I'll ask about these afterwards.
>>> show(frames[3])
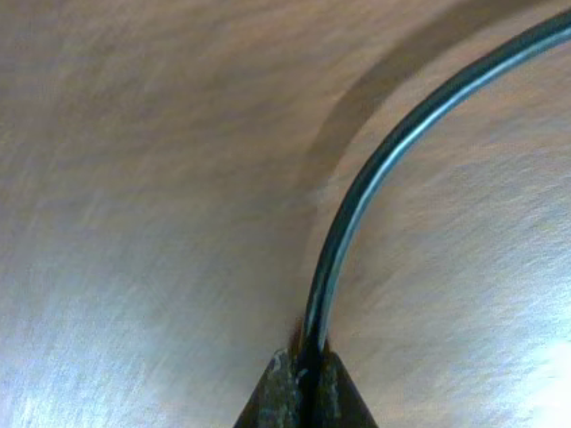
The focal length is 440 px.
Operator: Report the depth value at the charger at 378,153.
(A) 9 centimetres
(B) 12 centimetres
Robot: A
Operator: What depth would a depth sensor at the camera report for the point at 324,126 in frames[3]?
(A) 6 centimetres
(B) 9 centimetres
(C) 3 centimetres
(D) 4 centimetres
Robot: B
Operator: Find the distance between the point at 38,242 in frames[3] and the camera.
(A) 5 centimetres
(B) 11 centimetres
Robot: B
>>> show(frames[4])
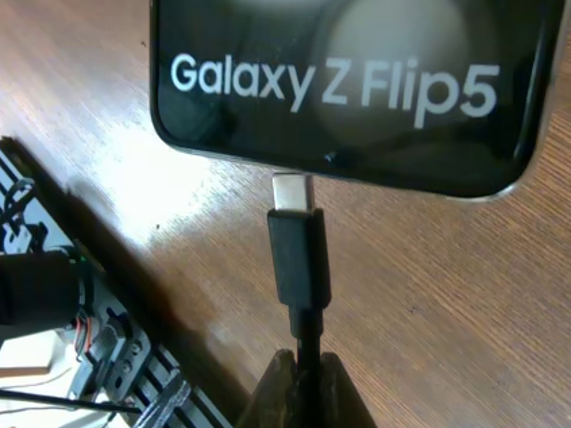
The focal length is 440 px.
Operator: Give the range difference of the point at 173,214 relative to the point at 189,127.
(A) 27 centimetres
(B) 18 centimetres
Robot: A
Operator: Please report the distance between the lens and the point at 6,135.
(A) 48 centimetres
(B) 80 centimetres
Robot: A
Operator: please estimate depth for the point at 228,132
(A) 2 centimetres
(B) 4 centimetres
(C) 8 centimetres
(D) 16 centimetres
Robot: C
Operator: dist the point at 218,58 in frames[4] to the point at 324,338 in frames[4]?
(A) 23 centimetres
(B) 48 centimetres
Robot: A
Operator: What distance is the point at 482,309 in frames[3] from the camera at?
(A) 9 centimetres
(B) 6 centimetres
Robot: A
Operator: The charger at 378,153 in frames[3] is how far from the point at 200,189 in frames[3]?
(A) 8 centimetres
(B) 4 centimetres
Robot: B
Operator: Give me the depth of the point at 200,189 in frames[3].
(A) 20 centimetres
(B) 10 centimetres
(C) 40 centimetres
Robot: B
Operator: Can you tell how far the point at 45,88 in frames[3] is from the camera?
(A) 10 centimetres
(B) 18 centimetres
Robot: A
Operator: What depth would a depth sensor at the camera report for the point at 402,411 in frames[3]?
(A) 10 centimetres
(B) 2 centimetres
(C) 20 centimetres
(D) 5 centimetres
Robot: A
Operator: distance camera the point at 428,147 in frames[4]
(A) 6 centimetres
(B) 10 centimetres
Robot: A
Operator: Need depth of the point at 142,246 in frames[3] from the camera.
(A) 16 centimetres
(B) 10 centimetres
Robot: B
